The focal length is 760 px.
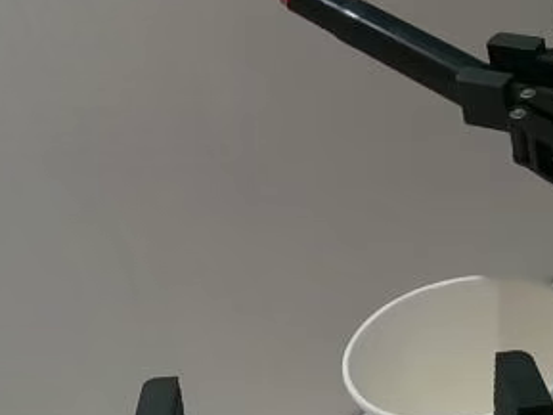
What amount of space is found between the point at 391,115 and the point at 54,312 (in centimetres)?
20.0

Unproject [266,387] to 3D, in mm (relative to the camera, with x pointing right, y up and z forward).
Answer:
(-5, -94, 407)

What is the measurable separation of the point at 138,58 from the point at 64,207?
74 millimetres

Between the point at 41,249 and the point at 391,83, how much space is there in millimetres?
200

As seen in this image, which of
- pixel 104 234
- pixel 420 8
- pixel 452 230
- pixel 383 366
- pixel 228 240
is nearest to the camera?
pixel 383 366

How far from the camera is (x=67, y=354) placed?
352mm

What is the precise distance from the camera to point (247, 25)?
36.2 cm

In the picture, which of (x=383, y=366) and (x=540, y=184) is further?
(x=540, y=184)

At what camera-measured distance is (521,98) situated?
22.2 centimetres

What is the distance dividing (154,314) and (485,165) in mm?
216

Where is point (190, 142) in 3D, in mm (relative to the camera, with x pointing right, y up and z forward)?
(-41, 31, 360)

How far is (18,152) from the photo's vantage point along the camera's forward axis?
324 mm

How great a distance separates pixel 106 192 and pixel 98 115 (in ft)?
0.115

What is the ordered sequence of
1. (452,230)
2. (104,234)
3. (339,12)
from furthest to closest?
(452,230)
(104,234)
(339,12)

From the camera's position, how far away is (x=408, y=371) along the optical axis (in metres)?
0.309

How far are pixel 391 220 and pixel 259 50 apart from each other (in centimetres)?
12.6

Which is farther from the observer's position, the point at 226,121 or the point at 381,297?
the point at 381,297

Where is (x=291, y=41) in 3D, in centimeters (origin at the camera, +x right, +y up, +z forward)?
(0.8, 8.4, 37.5)

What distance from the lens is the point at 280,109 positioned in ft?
1.246

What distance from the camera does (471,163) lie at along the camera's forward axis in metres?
0.447

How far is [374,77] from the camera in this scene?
402mm

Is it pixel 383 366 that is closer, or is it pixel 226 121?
pixel 383 366

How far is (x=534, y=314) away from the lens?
29.5cm
